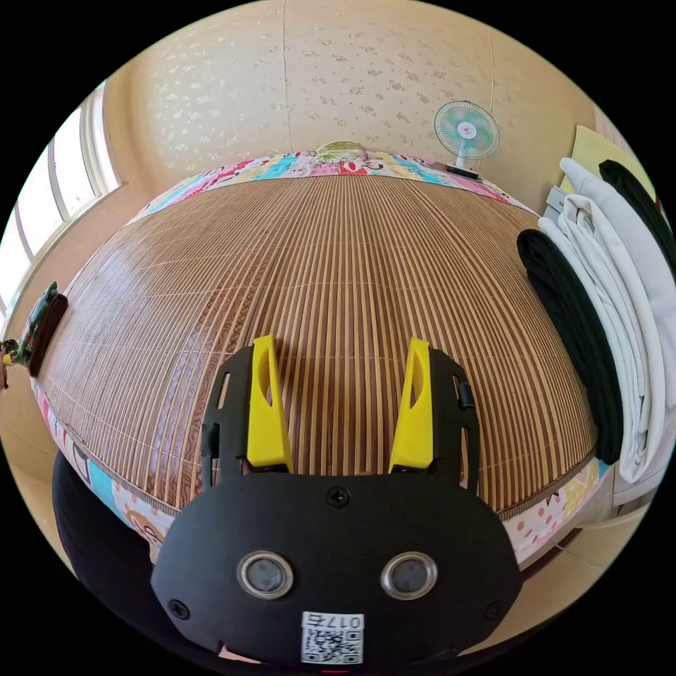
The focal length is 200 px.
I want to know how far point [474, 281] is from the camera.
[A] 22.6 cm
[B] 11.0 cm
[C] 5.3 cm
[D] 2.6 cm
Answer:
A
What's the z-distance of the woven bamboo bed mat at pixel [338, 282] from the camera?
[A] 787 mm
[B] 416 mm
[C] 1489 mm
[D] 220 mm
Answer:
D
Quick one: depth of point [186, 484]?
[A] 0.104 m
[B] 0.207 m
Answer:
A
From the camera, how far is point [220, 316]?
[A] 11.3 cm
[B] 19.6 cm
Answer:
B
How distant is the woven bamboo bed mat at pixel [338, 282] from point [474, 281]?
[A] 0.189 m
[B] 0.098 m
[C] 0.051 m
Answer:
A
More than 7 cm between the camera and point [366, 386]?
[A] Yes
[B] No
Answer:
A
